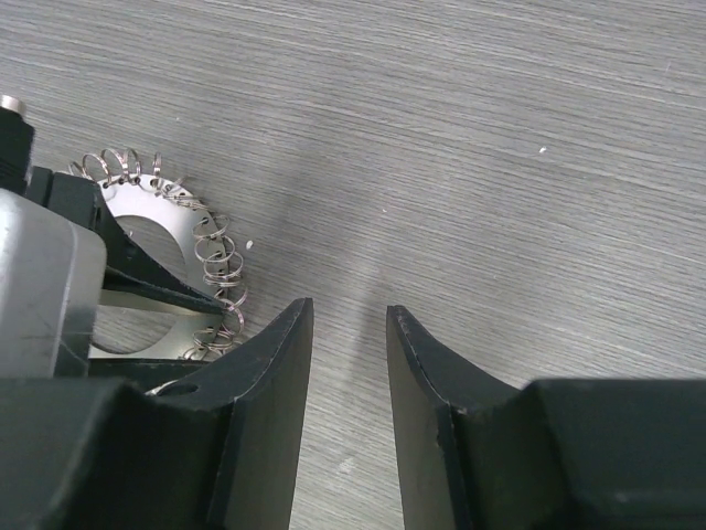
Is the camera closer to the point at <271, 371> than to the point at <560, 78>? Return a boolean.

true

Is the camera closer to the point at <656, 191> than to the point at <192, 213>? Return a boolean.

true

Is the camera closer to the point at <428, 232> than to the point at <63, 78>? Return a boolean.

true

